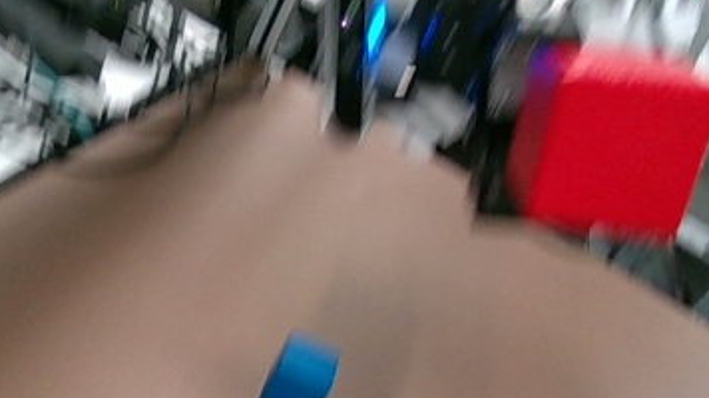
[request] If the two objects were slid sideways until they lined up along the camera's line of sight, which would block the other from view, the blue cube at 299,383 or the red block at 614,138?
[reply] The red block.
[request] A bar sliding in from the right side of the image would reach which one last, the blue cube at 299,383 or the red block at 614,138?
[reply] The blue cube.
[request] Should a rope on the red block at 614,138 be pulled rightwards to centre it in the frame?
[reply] No.
